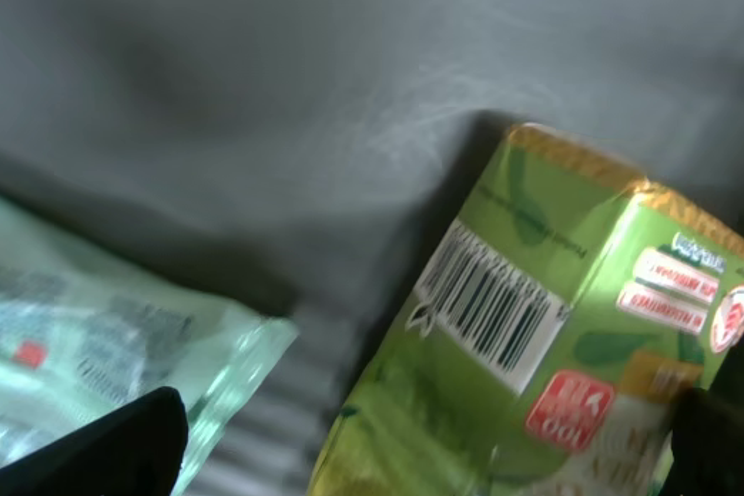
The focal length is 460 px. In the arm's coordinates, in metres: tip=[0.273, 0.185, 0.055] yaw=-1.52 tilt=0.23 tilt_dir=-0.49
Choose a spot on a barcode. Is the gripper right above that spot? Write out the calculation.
Barcode: pixel (499, 314)
Spot straight below the gripper: (415, 413)
Error right in the picture ≈ 0.013 m
Error up in the picture ≈ 0.025 m
Picture right, in the arm's axes = (cos(yaw), sin(yaw)) = (cos(-1.52), sin(-1.52)) = (0.051, -0.999)
Picture up, in the arm's axes = (-sin(yaw), cos(yaw)) = (0.999, 0.051)
Move = error right × picture right + error up × picture up = 0.013 × (0.051, -0.999) + 0.025 × (0.999, 0.051) = (0.026, -0.012) m
Target = tip + move = (0.273, 0.185) + (0.026, -0.012) = (0.299, 0.173) m
Distance to move = √(0.026² + (-0.012)²) = 0.029 m
Lined up (within 0.02 m)? 0.029 ≥ 0.02, so no
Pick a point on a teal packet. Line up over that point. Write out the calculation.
Teal packet: pixel (87, 334)
Spot straight below the gripper: (415, 413)
Error right in the picture ≈ -0.070 m
Error up in the picture ≈ 0.013 m
Picture right, in the arm's axes = (cos(yaw), sin(yaw)) = (cos(-1.52), sin(-1.52)) = (0.051, -0.999)
Picture up, in the arm's axes = (-sin(yaw), cos(yaw)) = (0.999, 0.051)
Move = error right × picture right + error up × picture up = -0.070 × (0.051, -0.999) + 0.013 × (0.999, 0.051) = (0.009, 0.071) m
Target = tip + move = (0.273, 0.185) + (0.009, 0.071) = (0.282, 0.256) m
Distance to move = √(0.009² + 0.071²) = 0.072 m
Already lined up (within 0.02 m)? 0.072 ≥ 0.02, so no
